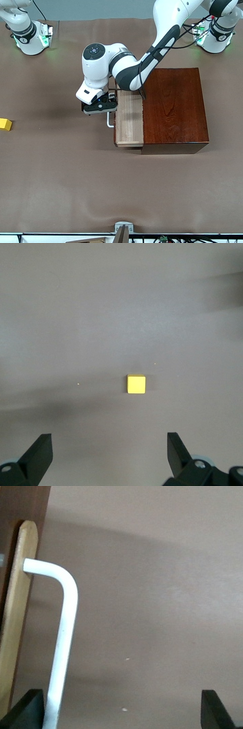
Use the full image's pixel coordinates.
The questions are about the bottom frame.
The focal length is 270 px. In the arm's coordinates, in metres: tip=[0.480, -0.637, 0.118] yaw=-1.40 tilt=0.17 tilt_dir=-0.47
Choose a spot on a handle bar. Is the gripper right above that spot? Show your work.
Handle bar: at (63, 642)
Spot straight below the gripper: (119, 665)
Offset right in the picture ≈ -0.030 m
Offset up in the picture ≈ 0.042 m
Picture right, in the arm's axes = (cos(yaw), sin(yaw)) = (cos(-1.40), sin(-1.40)) = (0.170, -0.985)
Picture up, in the arm's axes = (-sin(yaw), cos(yaw)) = (0.985, 0.170)
Move = offset right · picture right + offset up · picture up = -0.030 · (0.170, -0.985) + 0.042 · (0.985, 0.170) = (0.036, 0.037) m
New position = tip + move = (0.480, -0.637) + (0.036, 0.037) = (0.516, -0.600) m
Length of the move = √(0.036² + 0.037²) = 0.052 m
Lined up (within 0.02 m)? 0.052 ≥ 0.02, so no
